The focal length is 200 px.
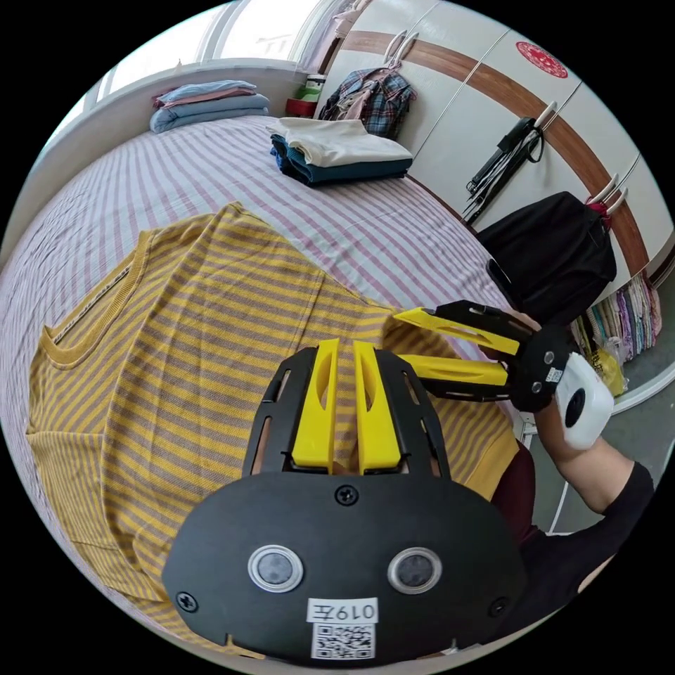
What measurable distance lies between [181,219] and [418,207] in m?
0.533

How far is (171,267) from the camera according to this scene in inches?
7.58

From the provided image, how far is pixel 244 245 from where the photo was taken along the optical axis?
22.2 centimetres

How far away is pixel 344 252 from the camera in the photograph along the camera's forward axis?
28.9cm

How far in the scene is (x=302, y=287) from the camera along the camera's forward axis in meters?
0.226

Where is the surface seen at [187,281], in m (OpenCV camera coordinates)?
(-0.179, -0.070, 0.185)

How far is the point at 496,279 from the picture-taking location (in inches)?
17.29

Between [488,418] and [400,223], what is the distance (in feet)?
1.313

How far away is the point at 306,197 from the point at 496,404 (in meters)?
0.496

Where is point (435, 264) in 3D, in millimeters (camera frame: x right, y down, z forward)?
(187, -149, 345)

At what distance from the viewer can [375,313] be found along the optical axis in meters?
0.229

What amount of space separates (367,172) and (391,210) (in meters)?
0.132

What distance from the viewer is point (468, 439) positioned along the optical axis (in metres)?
0.222

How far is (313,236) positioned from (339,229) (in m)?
0.056

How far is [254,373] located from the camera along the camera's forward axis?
0.591 ft

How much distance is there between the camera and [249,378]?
177mm

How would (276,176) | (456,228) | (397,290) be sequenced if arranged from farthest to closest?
(456,228) → (276,176) → (397,290)

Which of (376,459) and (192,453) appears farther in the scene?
(192,453)

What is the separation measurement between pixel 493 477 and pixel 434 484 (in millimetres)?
305

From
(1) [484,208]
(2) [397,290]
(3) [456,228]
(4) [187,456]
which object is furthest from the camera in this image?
(1) [484,208]

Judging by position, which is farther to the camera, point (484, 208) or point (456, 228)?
point (484, 208)

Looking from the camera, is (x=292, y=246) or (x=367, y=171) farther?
(x=367, y=171)

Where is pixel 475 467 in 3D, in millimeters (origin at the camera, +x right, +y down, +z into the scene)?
(191, 178, 205)
